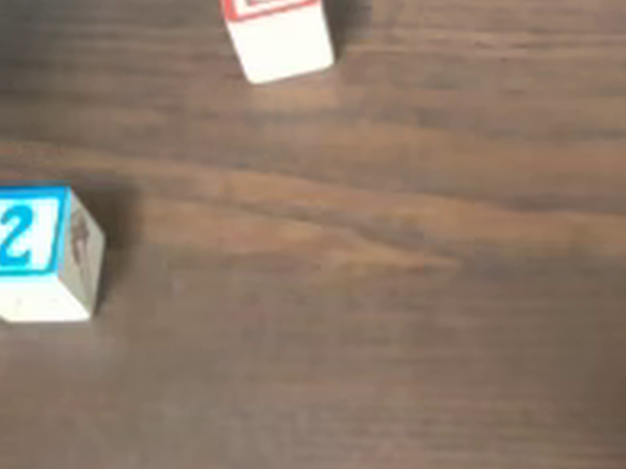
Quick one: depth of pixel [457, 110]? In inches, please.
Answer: about 13.4 inches
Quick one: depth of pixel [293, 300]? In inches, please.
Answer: about 12.5 inches
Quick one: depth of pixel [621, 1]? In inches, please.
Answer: about 13.8 inches
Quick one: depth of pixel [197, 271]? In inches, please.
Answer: about 13.0 inches
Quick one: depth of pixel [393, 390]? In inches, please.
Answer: about 11.8 inches
